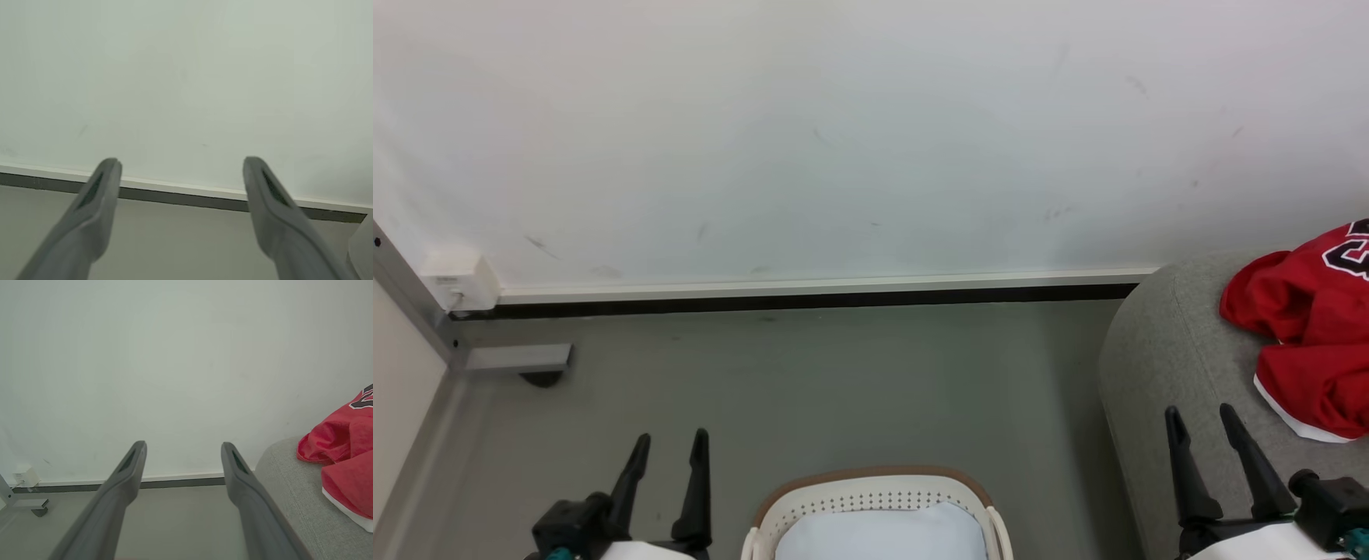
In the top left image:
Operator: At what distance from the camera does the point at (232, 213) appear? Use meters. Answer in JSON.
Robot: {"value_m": 0.788}
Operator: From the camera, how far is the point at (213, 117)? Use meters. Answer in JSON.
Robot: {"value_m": 0.656}
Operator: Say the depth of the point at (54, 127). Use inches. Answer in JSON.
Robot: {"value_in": 24.5}
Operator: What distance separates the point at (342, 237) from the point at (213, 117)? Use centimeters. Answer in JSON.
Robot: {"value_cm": 48.0}
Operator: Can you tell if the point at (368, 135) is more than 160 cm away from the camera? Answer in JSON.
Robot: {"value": false}
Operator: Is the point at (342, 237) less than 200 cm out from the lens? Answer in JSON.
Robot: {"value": true}
